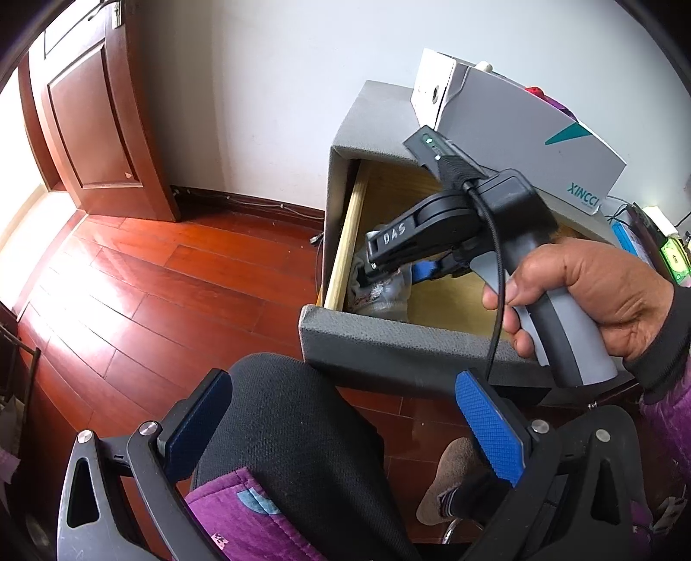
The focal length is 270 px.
<question>Measure pixel (223,156) to pixel (317,149), straight line. (in centimeters) Round it. Don't use digits.</question>
<answer>thirty-four centimetres</answer>
<question>For pixel (299,285) and pixel (384,140), which is farther from the camera?</question>
<answer>pixel (299,285)</answer>
<question>What's the distance to pixel (414,499) from the camera position? (in centimeters) Round it. Don't use digits.</question>
<answer>fifty centimetres</answer>
